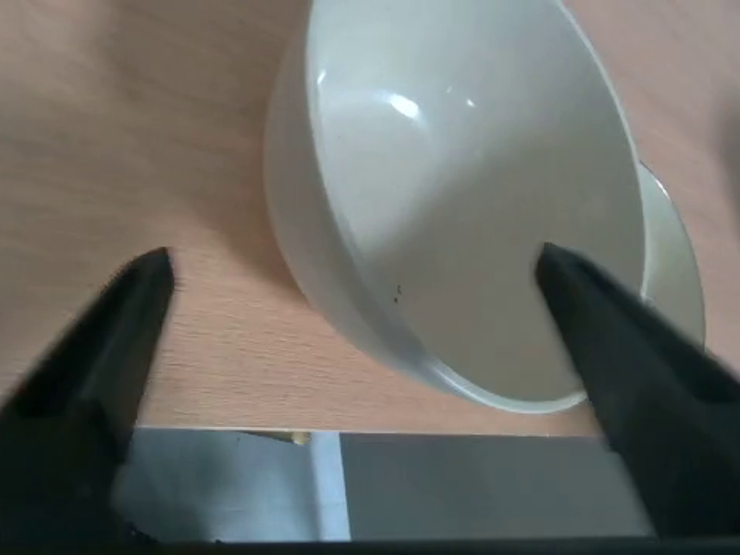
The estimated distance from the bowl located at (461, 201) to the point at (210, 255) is 104 millimetres.
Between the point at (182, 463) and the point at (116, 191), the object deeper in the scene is the point at (182, 463).
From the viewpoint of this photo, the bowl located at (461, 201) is 200 millimetres away.
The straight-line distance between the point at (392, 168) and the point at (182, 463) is 805 millimetres.
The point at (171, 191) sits 135 millimetres from the camera.
